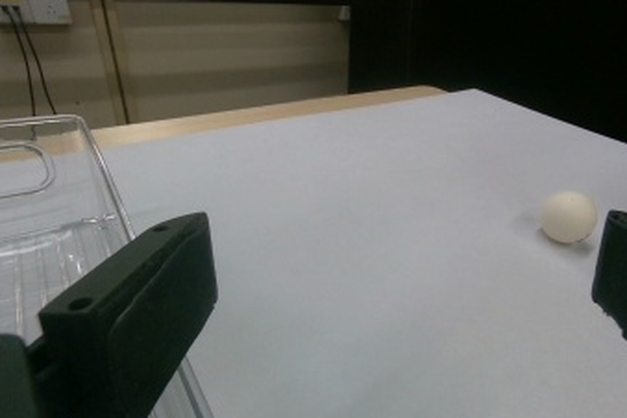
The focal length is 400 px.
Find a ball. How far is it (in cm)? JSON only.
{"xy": [566, 217], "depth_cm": 28.8}
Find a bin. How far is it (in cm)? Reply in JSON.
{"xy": [26, 221], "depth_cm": 25.1}
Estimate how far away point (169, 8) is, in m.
1.317
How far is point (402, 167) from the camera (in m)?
0.392
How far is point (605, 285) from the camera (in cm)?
8.1
